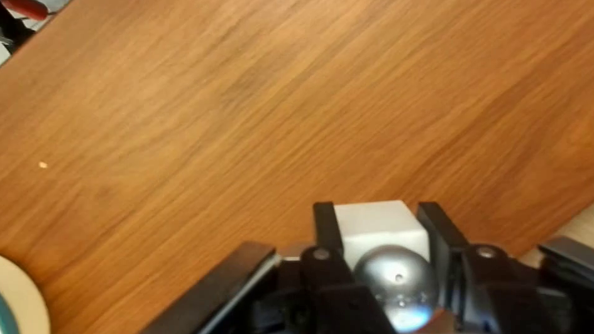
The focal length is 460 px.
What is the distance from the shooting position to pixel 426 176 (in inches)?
13.03

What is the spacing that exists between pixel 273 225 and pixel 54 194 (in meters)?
0.166

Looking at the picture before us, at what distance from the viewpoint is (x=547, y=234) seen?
32.8cm

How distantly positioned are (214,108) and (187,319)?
25.3cm

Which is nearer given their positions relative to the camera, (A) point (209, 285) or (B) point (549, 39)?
(A) point (209, 285)

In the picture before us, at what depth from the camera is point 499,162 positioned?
1.074ft

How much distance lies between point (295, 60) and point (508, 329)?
0.270 m

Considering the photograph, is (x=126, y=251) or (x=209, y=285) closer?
(x=209, y=285)

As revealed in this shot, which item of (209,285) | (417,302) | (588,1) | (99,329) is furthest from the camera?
(99,329)

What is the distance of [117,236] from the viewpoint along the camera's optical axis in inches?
13.65

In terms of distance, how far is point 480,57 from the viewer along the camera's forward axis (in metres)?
0.324

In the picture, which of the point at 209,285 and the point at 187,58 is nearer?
the point at 209,285

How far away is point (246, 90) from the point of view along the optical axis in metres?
0.335

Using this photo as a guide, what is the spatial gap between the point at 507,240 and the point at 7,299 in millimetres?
349

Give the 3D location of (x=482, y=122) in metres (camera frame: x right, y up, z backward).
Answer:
(0.131, 0.031, -0.326)

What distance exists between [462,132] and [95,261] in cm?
28.8

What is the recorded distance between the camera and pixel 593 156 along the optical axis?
323 millimetres

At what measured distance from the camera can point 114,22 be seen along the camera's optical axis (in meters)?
0.337

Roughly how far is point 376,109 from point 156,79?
160 millimetres

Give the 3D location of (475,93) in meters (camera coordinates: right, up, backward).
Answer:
(0.126, 0.051, -0.326)

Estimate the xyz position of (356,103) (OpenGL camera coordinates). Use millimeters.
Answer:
(42, 45, -331)

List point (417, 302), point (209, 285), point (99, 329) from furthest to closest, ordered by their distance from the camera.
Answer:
point (99, 329) > point (417, 302) > point (209, 285)

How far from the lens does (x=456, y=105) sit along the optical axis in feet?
1.072
